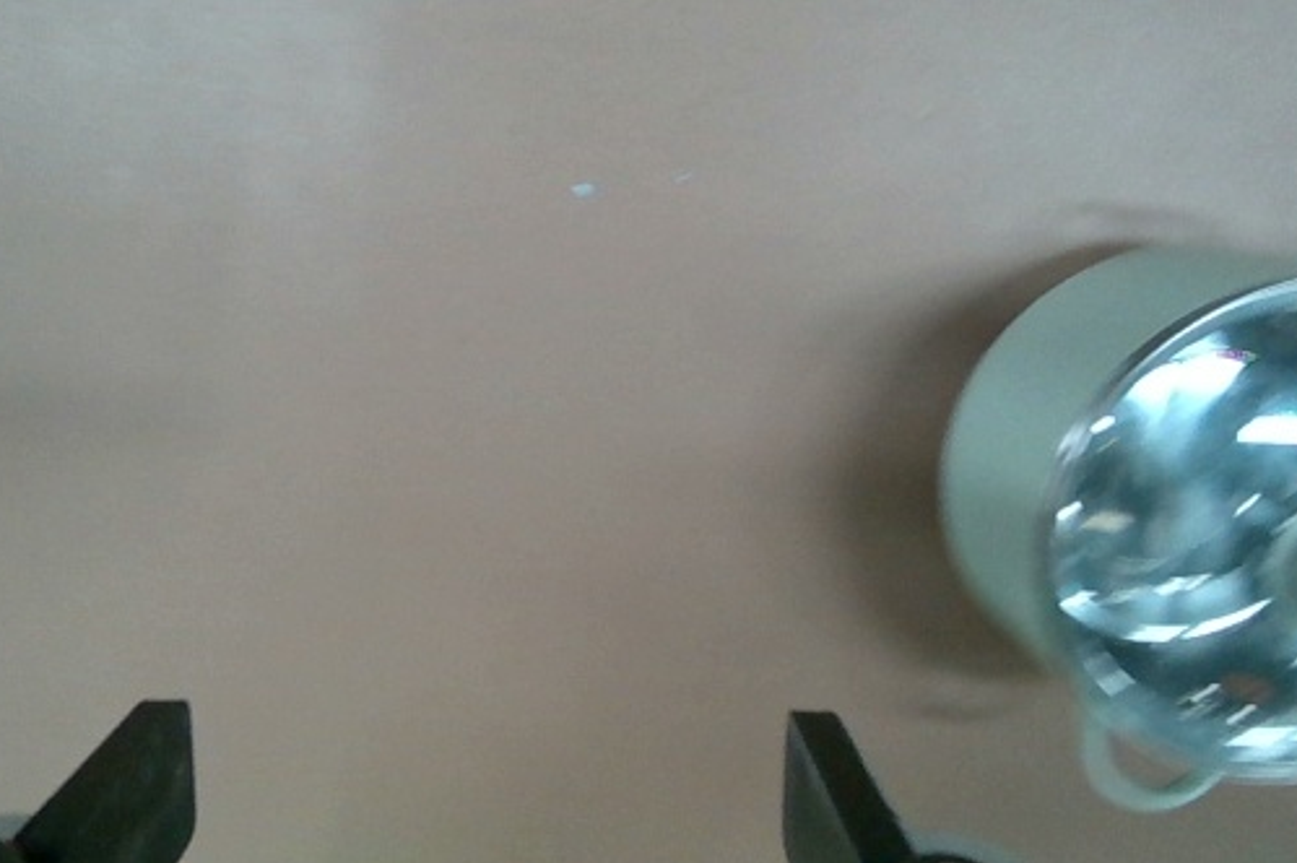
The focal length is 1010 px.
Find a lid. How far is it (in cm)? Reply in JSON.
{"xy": [1212, 513], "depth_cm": 52.5}
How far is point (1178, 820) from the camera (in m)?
0.634
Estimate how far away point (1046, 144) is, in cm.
54.8
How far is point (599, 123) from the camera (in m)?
0.549
